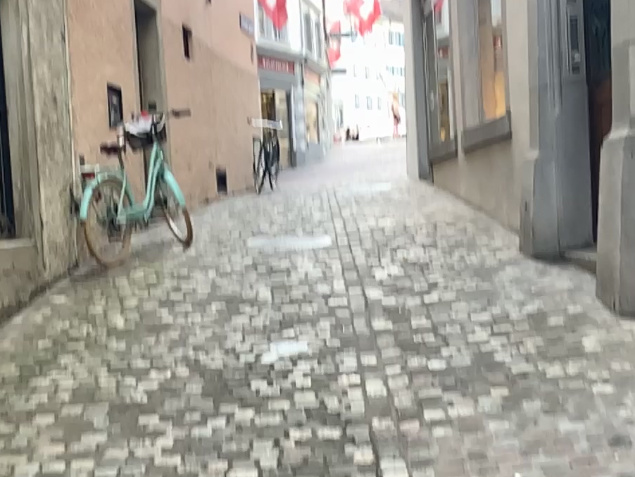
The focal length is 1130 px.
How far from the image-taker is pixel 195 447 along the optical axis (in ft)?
13.3

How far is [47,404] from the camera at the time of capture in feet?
15.3

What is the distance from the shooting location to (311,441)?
4035mm

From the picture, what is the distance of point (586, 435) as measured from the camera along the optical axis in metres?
3.82

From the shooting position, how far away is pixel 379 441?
3.98 m
